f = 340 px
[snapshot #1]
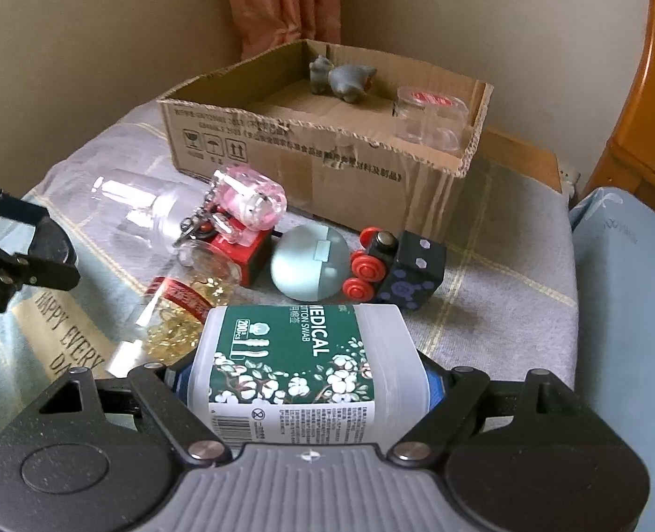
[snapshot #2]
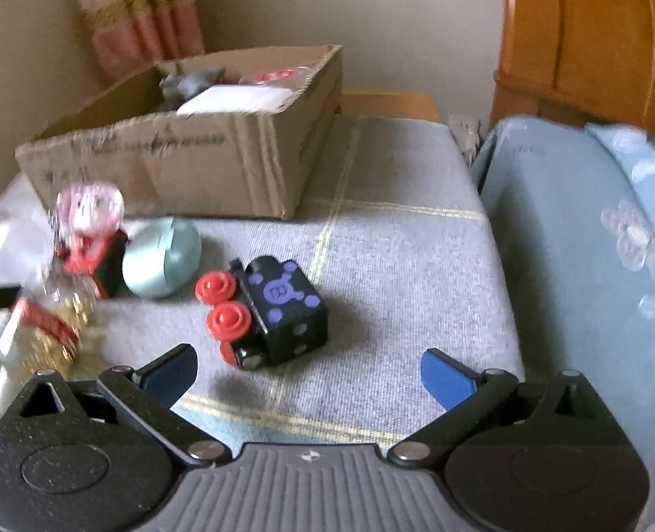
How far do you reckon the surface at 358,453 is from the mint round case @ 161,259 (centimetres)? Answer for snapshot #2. Around 16 cm, point to point.
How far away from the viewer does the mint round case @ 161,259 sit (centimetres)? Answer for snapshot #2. Maybe 18 cm.
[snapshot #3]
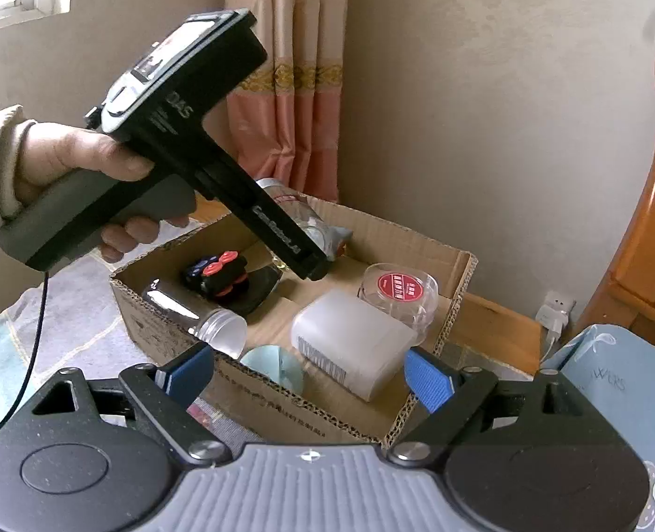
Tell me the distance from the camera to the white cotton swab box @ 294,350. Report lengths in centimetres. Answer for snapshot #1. 11 cm or so.
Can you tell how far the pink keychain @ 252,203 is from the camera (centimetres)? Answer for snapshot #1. 21 cm.
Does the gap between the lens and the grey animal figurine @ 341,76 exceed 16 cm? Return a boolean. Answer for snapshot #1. true
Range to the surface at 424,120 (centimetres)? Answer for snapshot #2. The camera is 35 cm from the surface at 424,120.
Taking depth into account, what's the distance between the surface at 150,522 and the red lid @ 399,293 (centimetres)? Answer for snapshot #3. Just about 29 cm.
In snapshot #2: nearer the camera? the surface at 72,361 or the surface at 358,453 Should be the surface at 358,453.
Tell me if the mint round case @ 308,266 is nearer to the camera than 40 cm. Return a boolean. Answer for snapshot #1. true
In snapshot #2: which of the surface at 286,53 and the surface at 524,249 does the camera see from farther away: The surface at 524,249, by depth.
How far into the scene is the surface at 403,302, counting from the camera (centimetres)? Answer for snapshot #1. It's about 21 cm away.
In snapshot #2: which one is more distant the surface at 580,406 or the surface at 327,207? the surface at 327,207
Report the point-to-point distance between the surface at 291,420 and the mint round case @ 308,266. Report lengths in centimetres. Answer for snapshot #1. Around 13 cm.
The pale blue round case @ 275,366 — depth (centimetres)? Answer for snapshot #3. 25 cm, roughly.
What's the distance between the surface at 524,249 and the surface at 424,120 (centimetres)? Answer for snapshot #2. Just about 22 cm.
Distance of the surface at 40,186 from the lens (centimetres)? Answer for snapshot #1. 30 cm or so.
